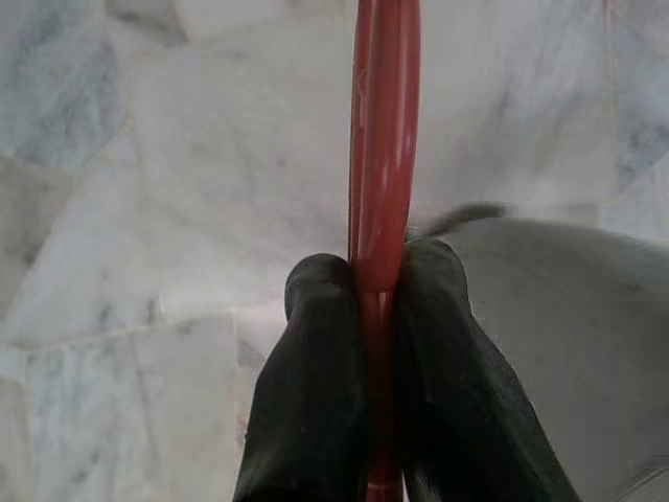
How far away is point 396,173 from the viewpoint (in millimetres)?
70

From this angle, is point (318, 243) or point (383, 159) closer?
point (383, 159)

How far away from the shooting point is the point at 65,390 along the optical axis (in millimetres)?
639

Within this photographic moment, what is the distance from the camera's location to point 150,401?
0.64 metres

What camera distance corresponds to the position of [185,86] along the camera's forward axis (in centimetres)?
58.0

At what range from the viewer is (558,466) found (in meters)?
0.06

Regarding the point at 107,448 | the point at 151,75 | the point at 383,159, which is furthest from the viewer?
the point at 107,448

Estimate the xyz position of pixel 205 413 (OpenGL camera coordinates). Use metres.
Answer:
(-0.198, -0.245, -0.641)

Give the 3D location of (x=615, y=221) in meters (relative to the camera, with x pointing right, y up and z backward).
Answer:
(0.407, 0.047, -0.606)

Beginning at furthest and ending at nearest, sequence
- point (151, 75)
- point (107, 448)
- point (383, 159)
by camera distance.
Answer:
1. point (107, 448)
2. point (151, 75)
3. point (383, 159)

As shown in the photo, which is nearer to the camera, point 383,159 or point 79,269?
point 383,159

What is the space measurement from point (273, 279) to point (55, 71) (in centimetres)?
42.0

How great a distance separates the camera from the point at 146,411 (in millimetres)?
641

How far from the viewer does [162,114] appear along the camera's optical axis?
1.921 feet

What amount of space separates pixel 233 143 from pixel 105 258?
0.26m

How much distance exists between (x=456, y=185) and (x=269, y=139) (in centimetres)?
27.0

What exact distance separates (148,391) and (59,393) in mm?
142

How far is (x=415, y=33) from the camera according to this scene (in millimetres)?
68

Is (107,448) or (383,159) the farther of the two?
(107,448)

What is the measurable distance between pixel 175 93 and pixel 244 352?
38.3cm

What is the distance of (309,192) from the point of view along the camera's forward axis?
23.46 inches

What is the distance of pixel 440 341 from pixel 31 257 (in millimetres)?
727

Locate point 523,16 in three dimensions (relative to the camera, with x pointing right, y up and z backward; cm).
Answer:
(25.5, 32.2, -56.6)
